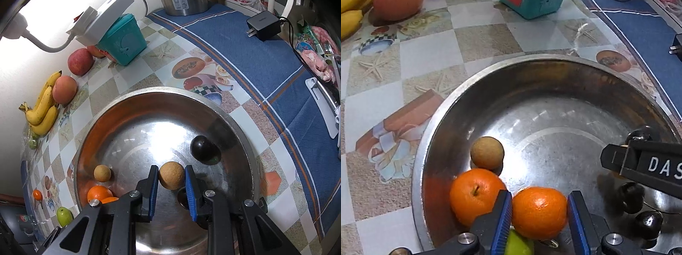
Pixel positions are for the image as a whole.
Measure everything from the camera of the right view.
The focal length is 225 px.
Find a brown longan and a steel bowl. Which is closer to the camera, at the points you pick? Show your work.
Brown longan: at (487, 152), depth ~ 15.8 cm
Steel bowl: at (606, 73), depth ~ 20.6 cm
Compare the depths: 15.8 < 20.6
Answer: brown longan
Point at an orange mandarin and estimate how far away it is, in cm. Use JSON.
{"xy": [539, 212], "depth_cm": 11.1}
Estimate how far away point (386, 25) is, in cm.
21.9
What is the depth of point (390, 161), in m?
0.155
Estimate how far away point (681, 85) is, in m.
0.288
